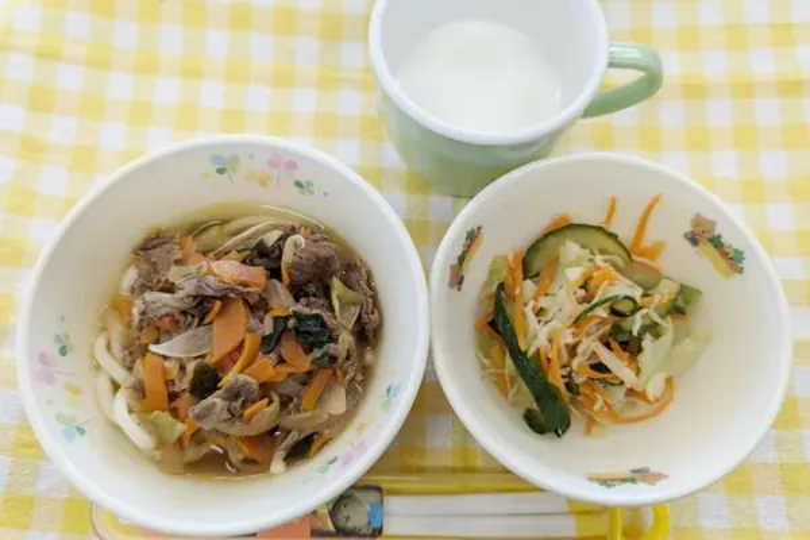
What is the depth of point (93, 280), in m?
0.369
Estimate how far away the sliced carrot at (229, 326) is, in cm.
37.6
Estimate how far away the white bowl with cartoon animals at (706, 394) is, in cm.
38.6
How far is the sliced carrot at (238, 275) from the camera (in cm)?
38.3
